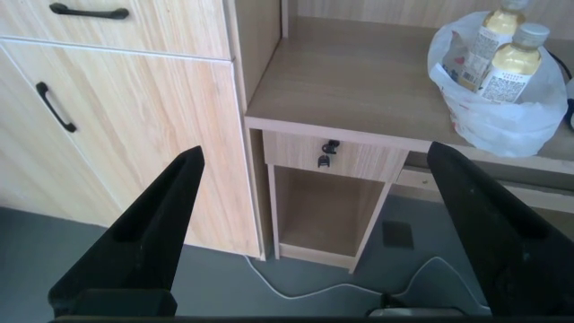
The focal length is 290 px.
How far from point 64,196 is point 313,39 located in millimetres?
830

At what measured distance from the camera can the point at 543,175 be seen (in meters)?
0.55

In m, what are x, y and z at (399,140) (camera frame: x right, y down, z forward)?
(0.193, -0.046, 0.499)

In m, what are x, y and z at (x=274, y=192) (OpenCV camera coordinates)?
(-0.029, 0.062, 0.716)

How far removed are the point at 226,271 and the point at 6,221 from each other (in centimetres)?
83.9

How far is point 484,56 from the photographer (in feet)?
1.74

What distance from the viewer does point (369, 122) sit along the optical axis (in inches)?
20.39

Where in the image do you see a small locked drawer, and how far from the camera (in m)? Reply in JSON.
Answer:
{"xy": [328, 153], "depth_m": 0.549}

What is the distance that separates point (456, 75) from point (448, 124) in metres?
0.08

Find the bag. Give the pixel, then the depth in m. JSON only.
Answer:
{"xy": [502, 121], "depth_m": 0.430}

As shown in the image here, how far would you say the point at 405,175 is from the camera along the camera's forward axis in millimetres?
579

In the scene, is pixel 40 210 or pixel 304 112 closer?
pixel 304 112

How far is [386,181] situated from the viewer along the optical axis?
0.60 meters

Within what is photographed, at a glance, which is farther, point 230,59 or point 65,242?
point 65,242

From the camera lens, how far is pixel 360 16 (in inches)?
29.12

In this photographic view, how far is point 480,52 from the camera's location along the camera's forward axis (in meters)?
0.53

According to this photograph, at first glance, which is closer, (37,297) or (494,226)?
(494,226)

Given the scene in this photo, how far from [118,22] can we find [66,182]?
564mm

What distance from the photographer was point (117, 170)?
0.70 meters
